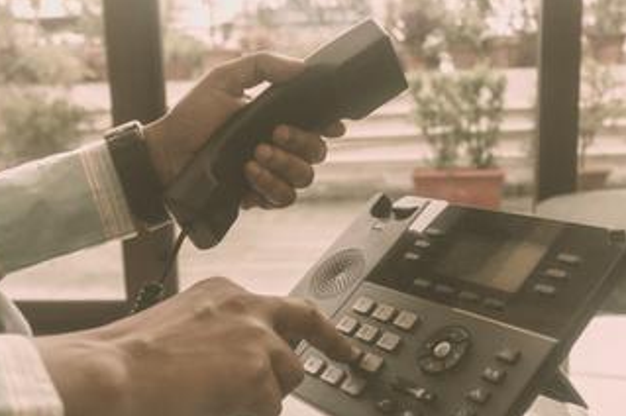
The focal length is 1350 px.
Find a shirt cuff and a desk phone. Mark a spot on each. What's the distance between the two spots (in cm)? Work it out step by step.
Shirt cuff: pixel (106, 191), depth ≈ 91.5 cm
Desk phone: pixel (450, 324), depth ≈ 71.9 cm
Offset in the image plane ≈ 23.4 cm
Depth offset = 91.5 - 71.9 = 19.6 cm
Total distance = √(offset in the image plane² + depth offset²) = √(23.4² + 19.6²) = 30.5 cm
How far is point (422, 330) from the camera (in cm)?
72.6
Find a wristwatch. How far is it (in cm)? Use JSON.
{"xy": [136, 173], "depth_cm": 91.7}
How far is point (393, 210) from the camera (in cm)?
84.2
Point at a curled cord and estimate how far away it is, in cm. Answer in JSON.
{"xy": [157, 287], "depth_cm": 88.6}
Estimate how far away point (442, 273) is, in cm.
76.6
